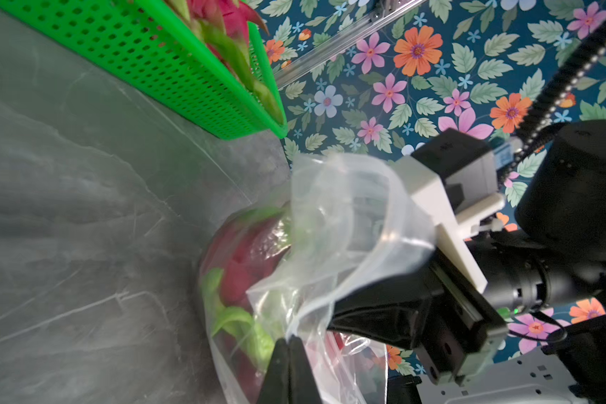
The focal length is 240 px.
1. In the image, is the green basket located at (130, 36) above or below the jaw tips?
above
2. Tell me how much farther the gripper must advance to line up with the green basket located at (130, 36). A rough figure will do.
about 0.16 m
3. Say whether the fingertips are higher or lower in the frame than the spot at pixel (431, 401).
higher
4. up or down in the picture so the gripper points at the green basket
up
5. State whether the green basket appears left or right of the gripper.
left
